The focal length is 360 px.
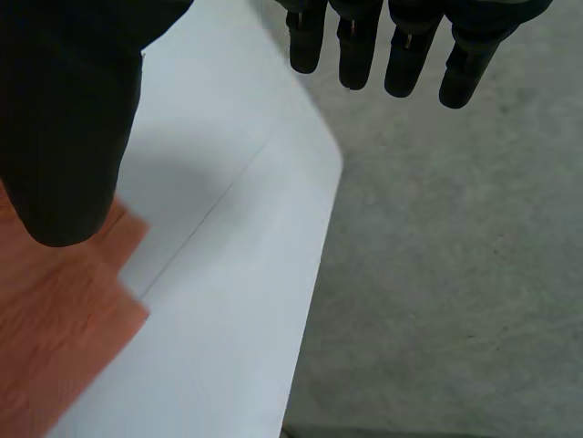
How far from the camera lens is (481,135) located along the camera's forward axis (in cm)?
56.2

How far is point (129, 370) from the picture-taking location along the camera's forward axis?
16.4 cm

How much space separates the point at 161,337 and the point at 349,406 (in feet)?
3.432

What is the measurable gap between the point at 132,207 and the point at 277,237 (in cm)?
14.1

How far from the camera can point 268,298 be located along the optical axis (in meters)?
0.273

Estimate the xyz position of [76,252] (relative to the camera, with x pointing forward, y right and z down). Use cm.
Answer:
(16.7, -9.9, 1.7)

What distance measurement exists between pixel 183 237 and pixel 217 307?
4.9 cm

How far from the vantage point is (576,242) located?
622 millimetres

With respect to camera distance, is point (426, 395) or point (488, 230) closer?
point (488, 230)

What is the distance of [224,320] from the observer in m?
0.226

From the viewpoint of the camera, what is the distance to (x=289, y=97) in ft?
1.644

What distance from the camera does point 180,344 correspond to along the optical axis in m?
0.193

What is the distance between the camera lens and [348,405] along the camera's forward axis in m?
1.065

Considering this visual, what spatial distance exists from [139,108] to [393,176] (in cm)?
48.3

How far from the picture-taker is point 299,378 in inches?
41.23

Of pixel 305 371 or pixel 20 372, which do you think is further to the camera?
pixel 305 371

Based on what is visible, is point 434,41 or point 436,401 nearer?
point 434,41

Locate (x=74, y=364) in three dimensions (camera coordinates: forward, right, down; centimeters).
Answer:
(14.7, -8.9, 6.1)

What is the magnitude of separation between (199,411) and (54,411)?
0.072 m

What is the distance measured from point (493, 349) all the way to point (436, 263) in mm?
282

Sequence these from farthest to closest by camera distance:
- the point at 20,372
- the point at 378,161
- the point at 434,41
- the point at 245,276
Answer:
the point at 378,161, the point at 434,41, the point at 245,276, the point at 20,372

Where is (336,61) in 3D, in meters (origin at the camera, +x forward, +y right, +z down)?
(0.551, 0.074, -0.238)

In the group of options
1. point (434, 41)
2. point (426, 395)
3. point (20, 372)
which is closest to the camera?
point (20, 372)
